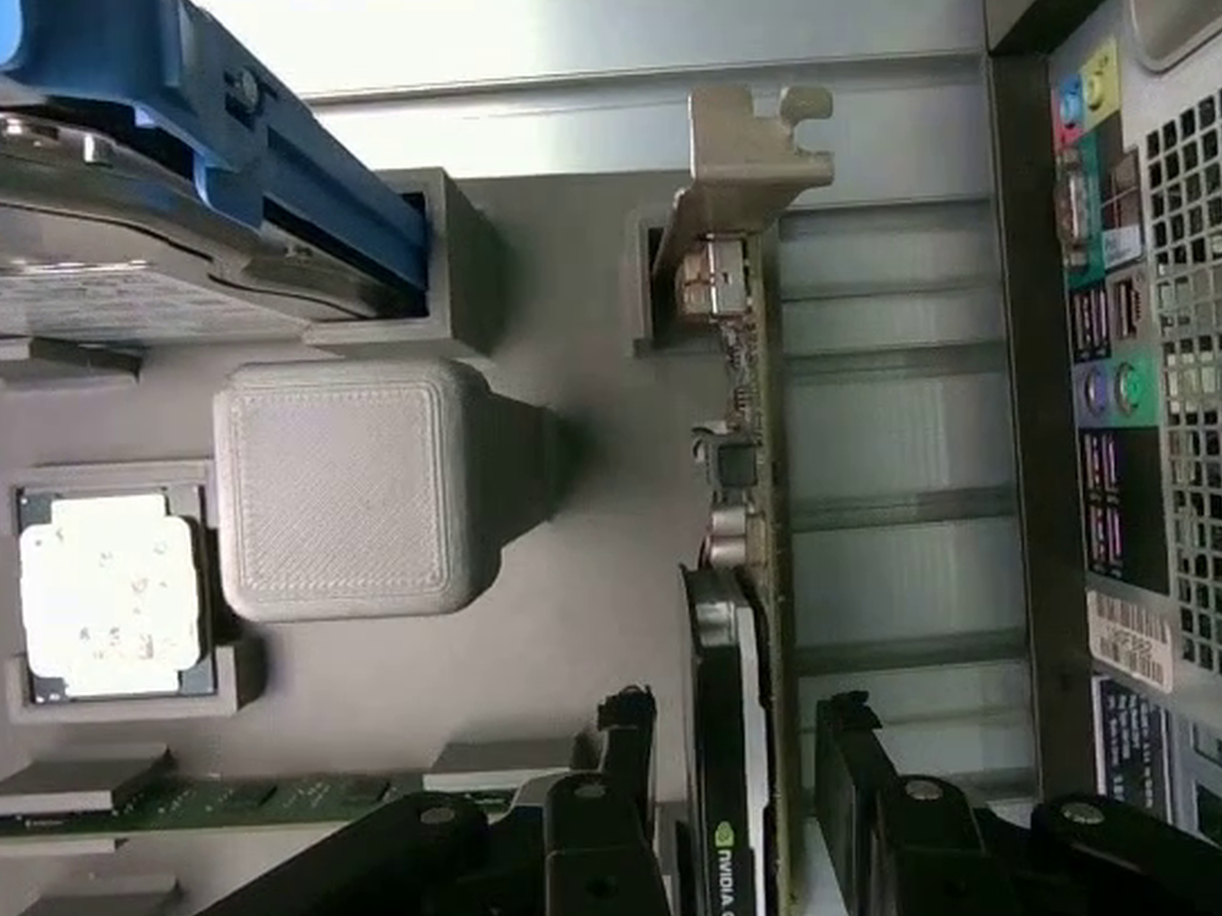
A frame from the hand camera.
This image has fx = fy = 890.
**Question:** Set the gripper width for the cpu: how wide is it?
A. 12.6 centimetres
B. 7.5 centimetres
C. 4.5 centimetres
D. 21.1 centimetres
**Answer:** C. 4.5 centimetres

**Question:** Can you estimate how far the hard drive seen at (x=131, y=244) is from the raised grey block seen at (x=340, y=487)?
A. 3.8 centimetres
B. 1.8 centimetres
C. 2.7 centimetres
D. 5.6 centimetres
**Answer:** D. 5.6 centimetres

**Question:** How far is it from the blue caddy seen at (x=196, y=64) over to the green memory stick seen at (x=221, y=800)?
A. 66.0 centimetres
B. 19.0 centimetres
C. 35.5 centimetres
**Answer:** B. 19.0 centimetres

